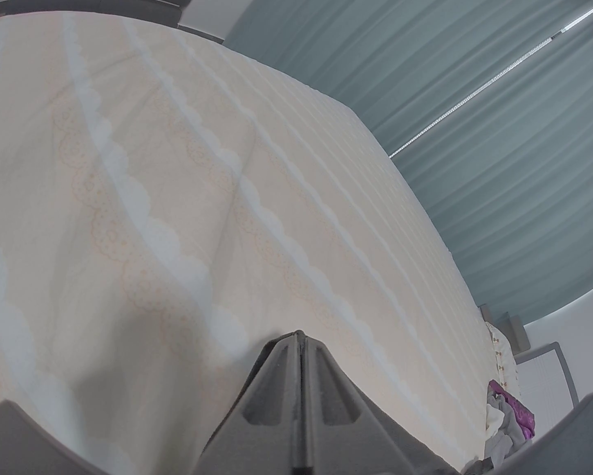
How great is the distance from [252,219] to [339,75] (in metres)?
1.447

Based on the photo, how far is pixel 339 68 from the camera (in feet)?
3.636

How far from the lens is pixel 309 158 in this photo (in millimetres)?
254

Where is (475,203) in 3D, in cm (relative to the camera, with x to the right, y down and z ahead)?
(108.2, -20.0, 103.1)

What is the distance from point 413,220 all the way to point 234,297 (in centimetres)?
58.7

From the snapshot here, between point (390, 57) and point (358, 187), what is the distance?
4.079ft

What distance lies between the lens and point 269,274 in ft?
0.418

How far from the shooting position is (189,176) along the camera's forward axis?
4.79 inches

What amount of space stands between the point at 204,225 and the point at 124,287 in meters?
0.053

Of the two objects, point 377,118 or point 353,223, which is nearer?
point 353,223

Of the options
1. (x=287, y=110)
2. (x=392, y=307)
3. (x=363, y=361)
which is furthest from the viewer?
(x=287, y=110)

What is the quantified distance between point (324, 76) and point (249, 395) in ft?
5.176

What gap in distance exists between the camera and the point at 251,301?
0.110m

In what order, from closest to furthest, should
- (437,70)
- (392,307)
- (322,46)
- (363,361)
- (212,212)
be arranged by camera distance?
(212,212) → (363,361) → (392,307) → (437,70) → (322,46)

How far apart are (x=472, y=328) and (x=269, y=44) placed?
2.082m

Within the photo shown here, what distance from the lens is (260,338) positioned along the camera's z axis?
102 millimetres

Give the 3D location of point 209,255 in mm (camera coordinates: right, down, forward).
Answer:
(-45, 10, 106)

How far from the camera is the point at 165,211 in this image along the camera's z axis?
100 mm

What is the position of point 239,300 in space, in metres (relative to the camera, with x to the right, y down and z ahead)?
(-0.030, 0.032, 0.106)

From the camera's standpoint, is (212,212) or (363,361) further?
(363,361)

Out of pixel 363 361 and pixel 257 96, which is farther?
pixel 257 96

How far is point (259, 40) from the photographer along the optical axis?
4.187 ft

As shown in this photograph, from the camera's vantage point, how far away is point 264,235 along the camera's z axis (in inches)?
5.54
